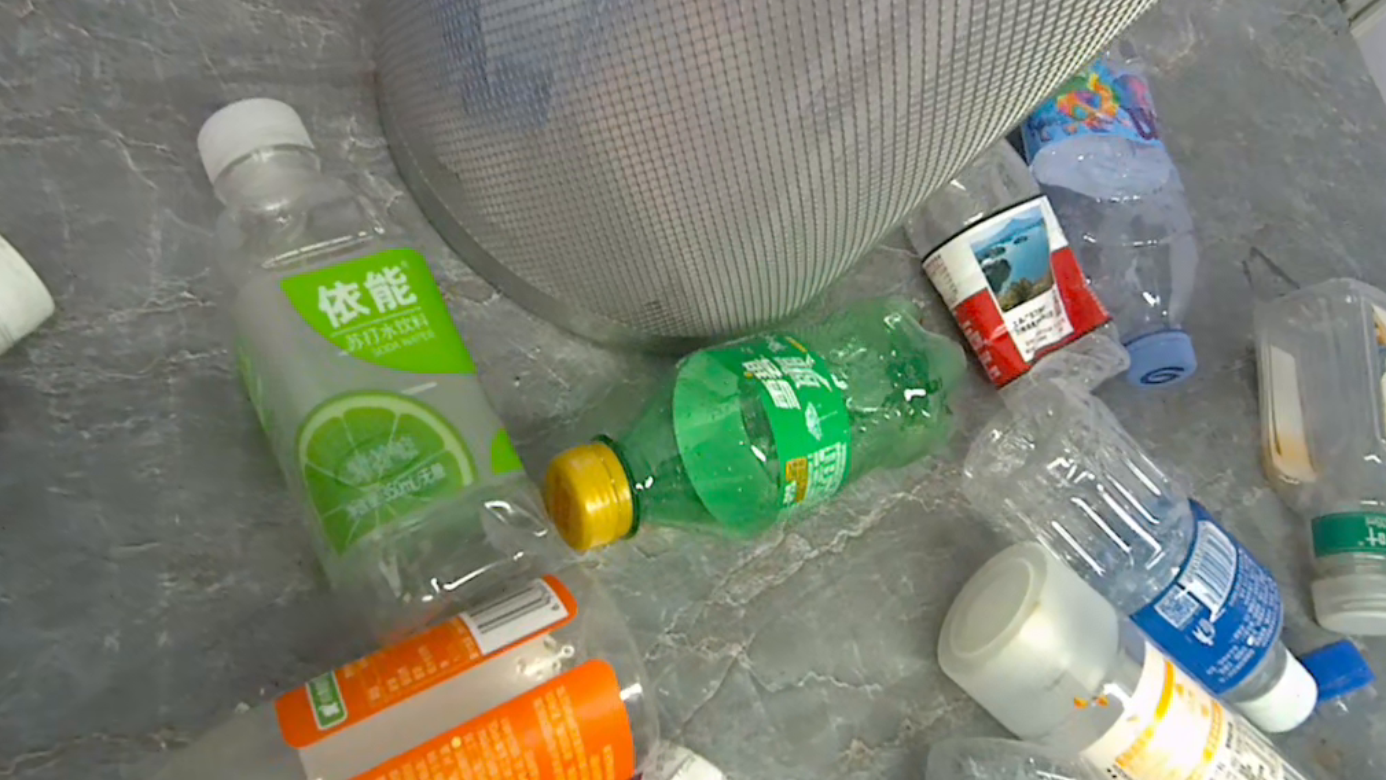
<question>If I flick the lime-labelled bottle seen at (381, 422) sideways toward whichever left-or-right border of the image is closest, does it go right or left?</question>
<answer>left</answer>
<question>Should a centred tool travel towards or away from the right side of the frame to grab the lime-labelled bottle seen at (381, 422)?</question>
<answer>away from</answer>
